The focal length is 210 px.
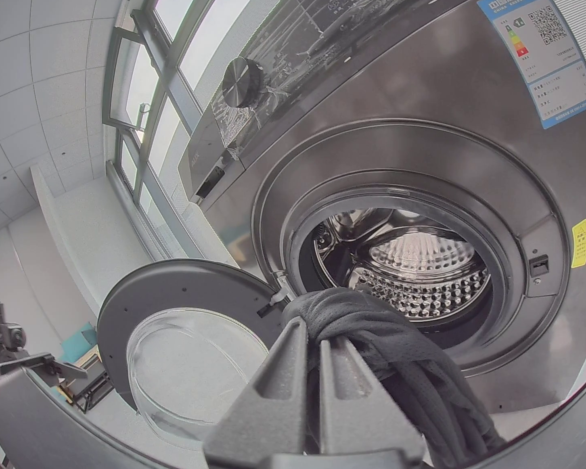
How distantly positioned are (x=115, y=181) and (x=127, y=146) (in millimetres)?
1160

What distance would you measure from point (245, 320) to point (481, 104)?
43.5cm

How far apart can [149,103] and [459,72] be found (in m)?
2.545

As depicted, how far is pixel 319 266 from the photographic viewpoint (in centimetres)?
41.8

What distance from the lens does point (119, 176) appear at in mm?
3055

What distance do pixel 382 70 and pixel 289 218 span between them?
0.708ft

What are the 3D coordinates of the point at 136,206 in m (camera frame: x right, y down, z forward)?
(-2.802, -0.424, 3.240)

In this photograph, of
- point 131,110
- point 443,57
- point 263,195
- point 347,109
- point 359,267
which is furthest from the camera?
point 131,110

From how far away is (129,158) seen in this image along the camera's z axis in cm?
258.3

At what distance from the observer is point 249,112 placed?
217 mm

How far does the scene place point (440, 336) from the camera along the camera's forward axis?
300 millimetres

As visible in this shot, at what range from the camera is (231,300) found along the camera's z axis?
1.194 ft

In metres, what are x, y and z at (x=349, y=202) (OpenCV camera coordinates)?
(0.062, -0.035, 0.223)

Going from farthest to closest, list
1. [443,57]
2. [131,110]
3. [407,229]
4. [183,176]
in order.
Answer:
[131,110] > [407,229] > [183,176] > [443,57]

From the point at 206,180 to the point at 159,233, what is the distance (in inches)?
136.41

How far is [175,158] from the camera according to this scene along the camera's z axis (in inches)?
73.76

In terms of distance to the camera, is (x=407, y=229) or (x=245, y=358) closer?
(x=245, y=358)

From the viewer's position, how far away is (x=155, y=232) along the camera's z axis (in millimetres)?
3269

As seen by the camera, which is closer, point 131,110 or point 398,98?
point 398,98

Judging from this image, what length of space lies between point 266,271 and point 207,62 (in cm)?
150.8

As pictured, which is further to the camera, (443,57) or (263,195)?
(263,195)

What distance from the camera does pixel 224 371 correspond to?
327 millimetres

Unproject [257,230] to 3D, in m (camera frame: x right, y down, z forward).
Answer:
(-0.060, -0.007, 0.354)
